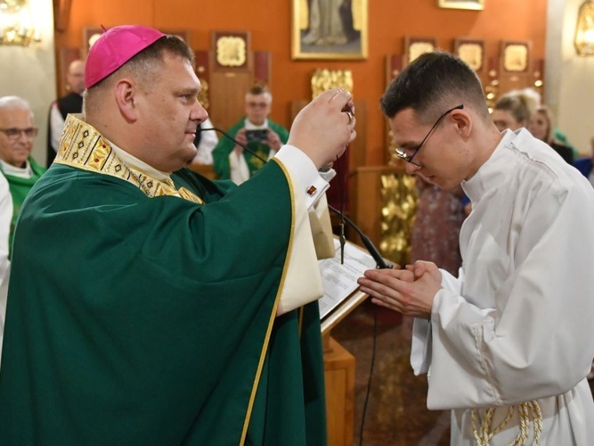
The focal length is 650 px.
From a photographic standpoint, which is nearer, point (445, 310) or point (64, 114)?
point (445, 310)

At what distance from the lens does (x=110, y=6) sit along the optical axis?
298 inches

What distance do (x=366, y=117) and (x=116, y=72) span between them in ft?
23.4

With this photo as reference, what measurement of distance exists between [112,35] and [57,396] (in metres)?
0.91

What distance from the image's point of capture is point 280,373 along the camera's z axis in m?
1.66

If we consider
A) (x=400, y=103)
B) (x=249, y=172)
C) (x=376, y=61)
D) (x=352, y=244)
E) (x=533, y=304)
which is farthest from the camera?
(x=376, y=61)

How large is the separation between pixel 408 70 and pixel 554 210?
0.58m

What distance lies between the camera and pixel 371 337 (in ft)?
18.2

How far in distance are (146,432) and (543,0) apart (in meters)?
9.52

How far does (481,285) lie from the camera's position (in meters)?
1.76

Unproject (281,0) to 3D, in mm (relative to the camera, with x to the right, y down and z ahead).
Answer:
(-192, -2817, 8186)

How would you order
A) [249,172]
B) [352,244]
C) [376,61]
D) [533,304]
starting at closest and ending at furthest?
[533,304], [352,244], [249,172], [376,61]

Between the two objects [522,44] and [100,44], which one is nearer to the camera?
[100,44]

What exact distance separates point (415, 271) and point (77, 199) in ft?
3.04

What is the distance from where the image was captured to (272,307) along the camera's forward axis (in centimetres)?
151

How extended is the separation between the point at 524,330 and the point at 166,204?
0.88 meters

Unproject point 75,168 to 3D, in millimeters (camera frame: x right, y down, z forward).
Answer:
(-571, -141, 1656)

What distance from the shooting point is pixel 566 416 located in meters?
1.73

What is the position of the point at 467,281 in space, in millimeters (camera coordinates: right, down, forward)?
(482, 165, 1837)

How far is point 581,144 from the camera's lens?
943 centimetres

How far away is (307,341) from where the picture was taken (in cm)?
187

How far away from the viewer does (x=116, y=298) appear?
1.41 m
